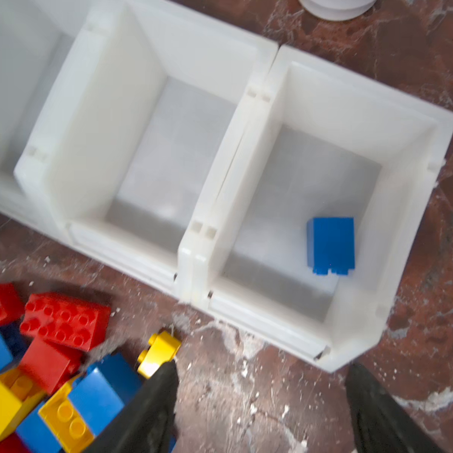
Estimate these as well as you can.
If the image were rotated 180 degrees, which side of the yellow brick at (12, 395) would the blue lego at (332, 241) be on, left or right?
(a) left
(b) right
a
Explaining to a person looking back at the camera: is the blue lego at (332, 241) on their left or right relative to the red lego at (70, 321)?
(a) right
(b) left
b
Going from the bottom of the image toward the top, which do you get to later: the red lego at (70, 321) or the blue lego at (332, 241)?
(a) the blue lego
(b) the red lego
a
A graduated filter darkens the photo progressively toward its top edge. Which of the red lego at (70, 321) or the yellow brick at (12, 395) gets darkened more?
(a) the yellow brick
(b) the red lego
b
